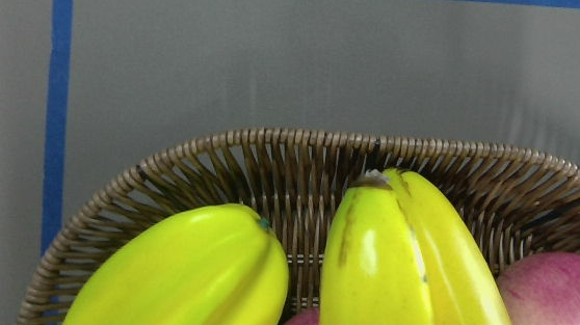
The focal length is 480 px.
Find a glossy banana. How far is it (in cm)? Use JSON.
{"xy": [410, 293], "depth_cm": 13.1}
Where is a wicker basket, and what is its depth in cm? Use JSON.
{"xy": [525, 201], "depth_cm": 23.6}
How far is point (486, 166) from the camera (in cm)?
21.8
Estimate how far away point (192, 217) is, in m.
0.194
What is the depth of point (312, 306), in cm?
23.9
